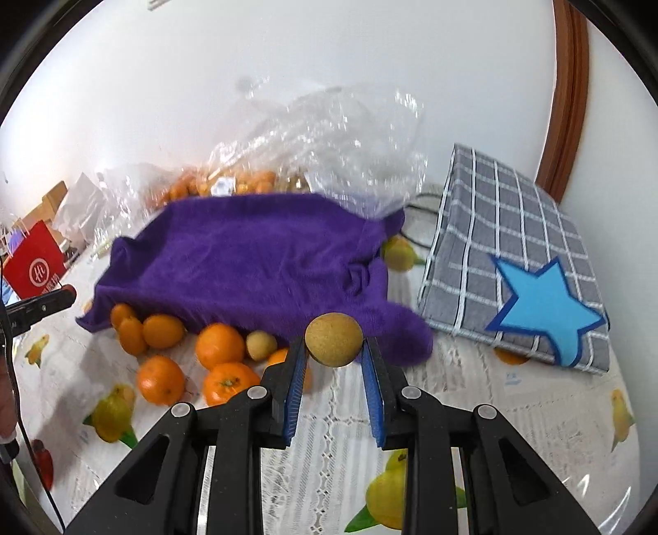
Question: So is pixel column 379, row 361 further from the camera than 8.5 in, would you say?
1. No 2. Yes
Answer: 1.

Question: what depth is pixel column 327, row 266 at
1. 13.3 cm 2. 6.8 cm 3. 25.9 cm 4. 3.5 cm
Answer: 3.

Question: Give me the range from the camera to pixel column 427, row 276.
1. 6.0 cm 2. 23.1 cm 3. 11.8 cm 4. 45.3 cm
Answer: 2.

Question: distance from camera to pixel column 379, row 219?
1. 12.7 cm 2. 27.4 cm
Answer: 2.

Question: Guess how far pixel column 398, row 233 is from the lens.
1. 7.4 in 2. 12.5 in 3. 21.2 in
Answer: 2.

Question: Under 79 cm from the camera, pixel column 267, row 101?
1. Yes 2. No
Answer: 1.

